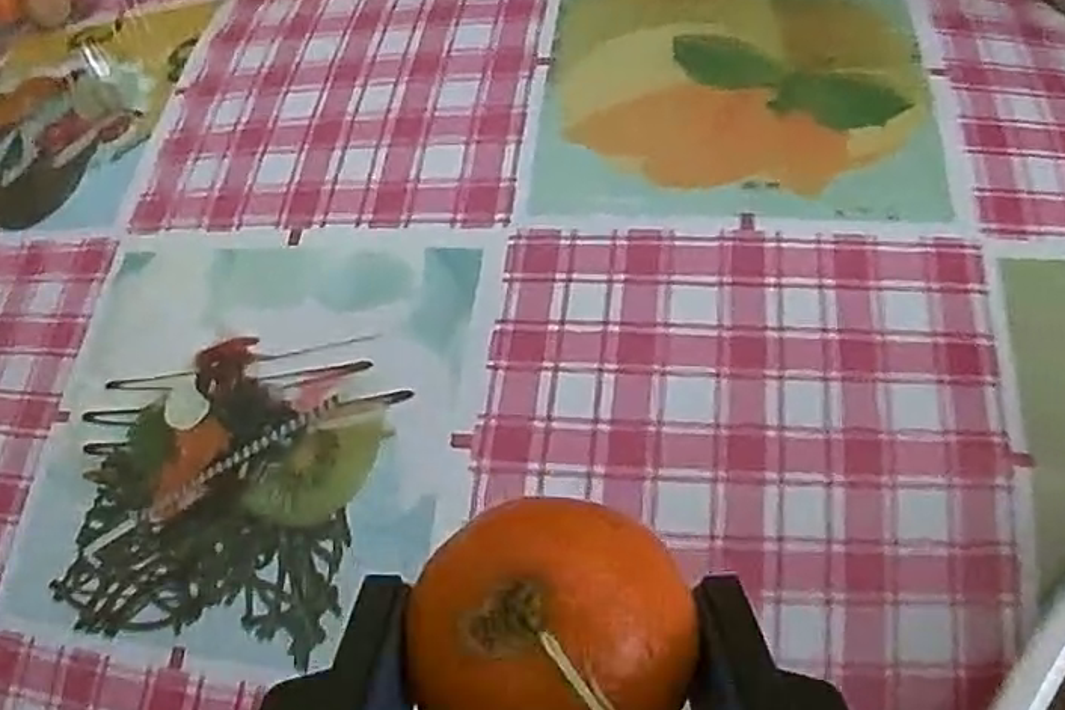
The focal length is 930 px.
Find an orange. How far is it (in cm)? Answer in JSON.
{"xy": [549, 624], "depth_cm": 9.8}
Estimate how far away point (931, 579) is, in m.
0.179
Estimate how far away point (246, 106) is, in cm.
28.5
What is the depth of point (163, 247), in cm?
26.1
